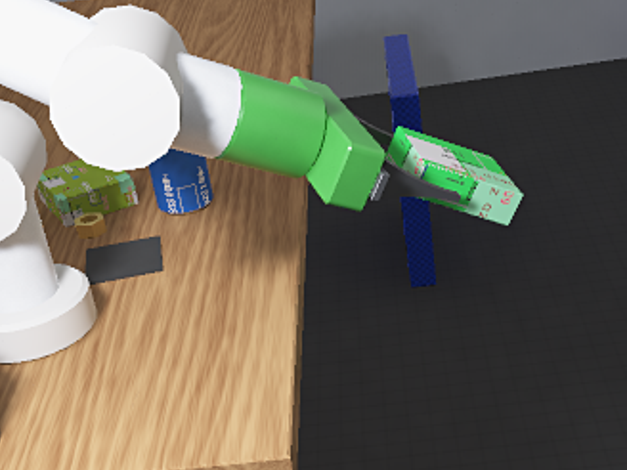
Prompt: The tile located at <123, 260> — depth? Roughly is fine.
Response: 1014 millimetres.

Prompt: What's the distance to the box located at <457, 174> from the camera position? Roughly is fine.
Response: 843 millimetres.

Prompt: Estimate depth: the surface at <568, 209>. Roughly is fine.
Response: 2911 millimetres.

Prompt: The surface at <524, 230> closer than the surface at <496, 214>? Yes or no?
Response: No.

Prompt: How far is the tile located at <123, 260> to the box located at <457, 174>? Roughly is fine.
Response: 327 millimetres.

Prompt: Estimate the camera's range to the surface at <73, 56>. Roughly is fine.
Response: 717 millimetres.

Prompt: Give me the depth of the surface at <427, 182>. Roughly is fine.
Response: 824 millimetres.

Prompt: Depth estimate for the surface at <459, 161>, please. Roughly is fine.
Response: 875 millimetres.

